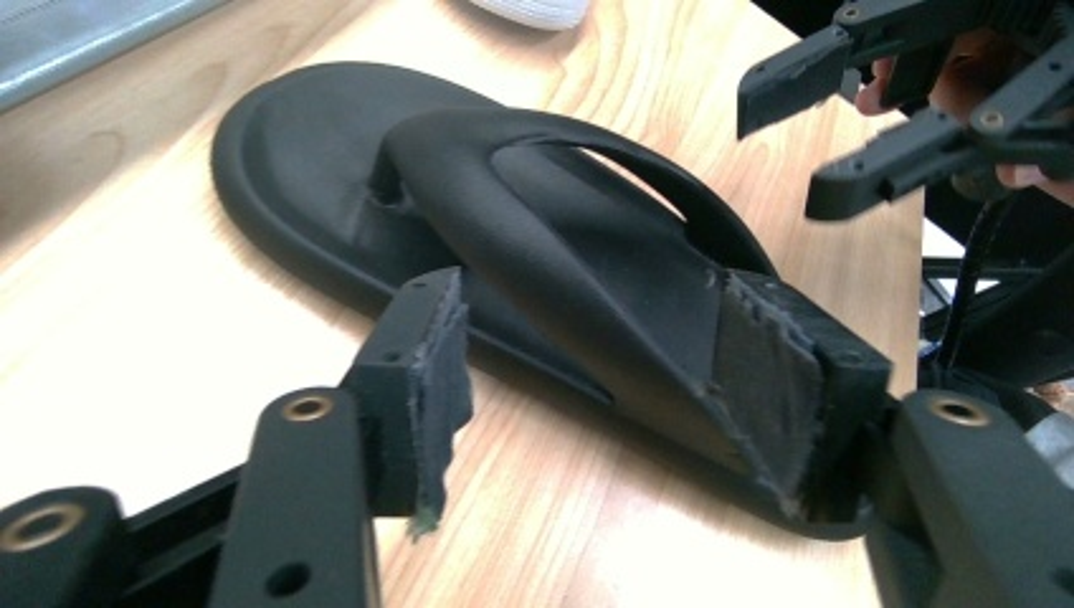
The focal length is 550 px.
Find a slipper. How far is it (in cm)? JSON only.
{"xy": [393, 181], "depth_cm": 18.8}
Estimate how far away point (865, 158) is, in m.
0.16
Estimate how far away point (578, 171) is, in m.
0.23
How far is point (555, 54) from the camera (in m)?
0.30
